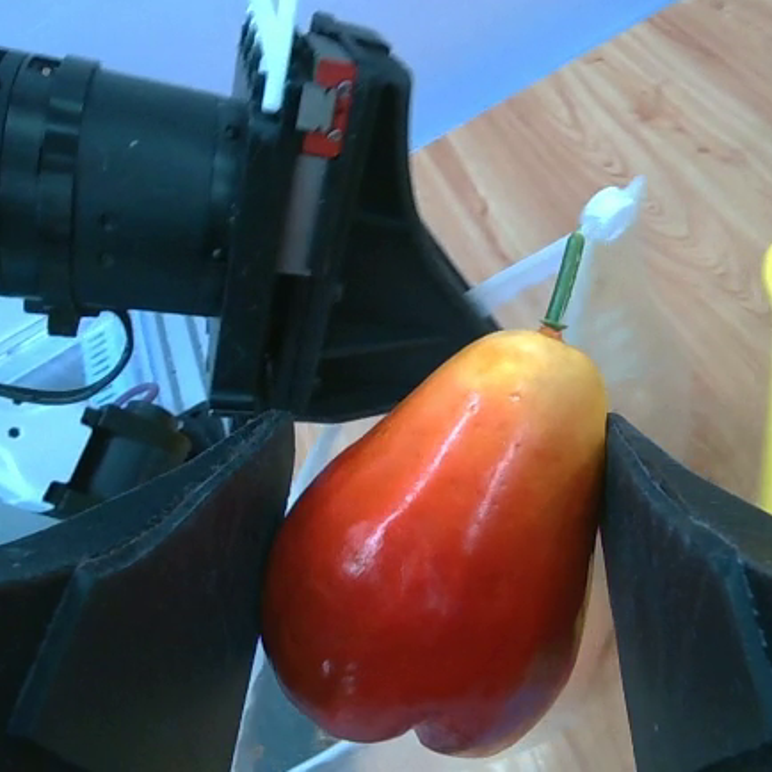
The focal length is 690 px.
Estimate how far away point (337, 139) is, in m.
0.149
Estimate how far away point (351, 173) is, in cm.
15.5
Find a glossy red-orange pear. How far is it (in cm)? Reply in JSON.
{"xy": [431, 559], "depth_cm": 10.9}
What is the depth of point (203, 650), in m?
0.098
